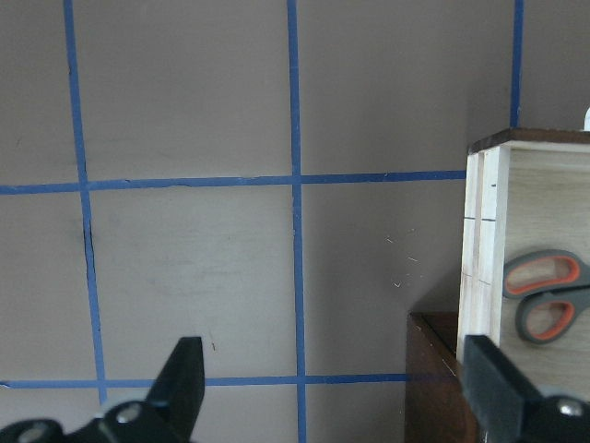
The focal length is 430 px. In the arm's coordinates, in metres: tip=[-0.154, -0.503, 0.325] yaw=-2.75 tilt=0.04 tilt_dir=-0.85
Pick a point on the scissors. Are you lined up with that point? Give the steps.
Scissors: pixel (544, 295)
Where the gripper would land: (312, 254)
Error right in the picture ≈ 0.201 m
Error up in the picture ≈ -0.024 m
Picture right, in the arm's axes = (cos(yaw), sin(yaw)) = (cos(-2.75), sin(-2.75)) = (-0.924, -0.382)
Picture up, in the arm's axes = (-sin(yaw), cos(yaw)) = (0.382, -0.924)
Move = error right × picture right + error up × picture up = 0.201 × (-0.924, -0.382) + (-0.024) × (0.382, -0.924) = (-0.195, -0.055) m
Goal = tip + move = (-0.154, -0.503) + (-0.195, -0.055) = (-0.349, -0.558) m
Distance to move = √((-0.195)² + (-0.055)²) = 0.203 m
Lined up (within 0.02 m)? 0.203 ≥ 0.02, so no
